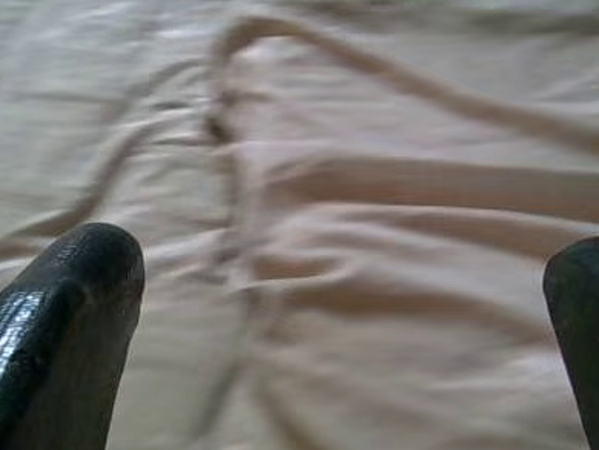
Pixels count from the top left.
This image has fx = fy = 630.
[request] does the spot at pixel x=3, y=268 exceed 0.6 m in distance from the camera
(Y/N)
[reply] N.
[request] The spot at pixel x=572, y=355 — depth?
[reply] About 0.095 m.
[request] What distance separates the spot at pixel x=435, y=350 from the camera?
[reply] About 0.301 m.
[request] how far away is the spot at pixel x=327, y=381 from the camera in this shot
[reply] About 0.292 m.
